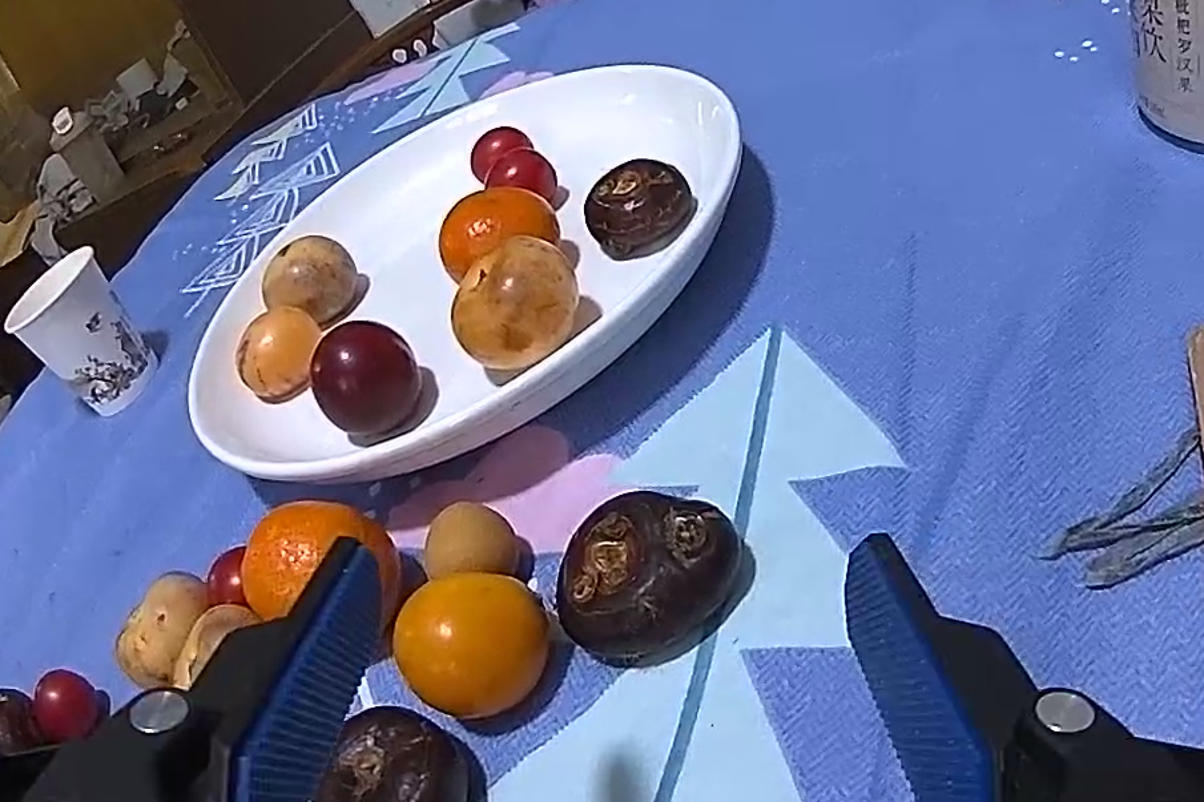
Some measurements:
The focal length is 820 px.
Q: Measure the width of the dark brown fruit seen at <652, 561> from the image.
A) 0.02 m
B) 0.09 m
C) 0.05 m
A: C)
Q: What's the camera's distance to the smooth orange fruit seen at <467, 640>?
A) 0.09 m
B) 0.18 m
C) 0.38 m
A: B)
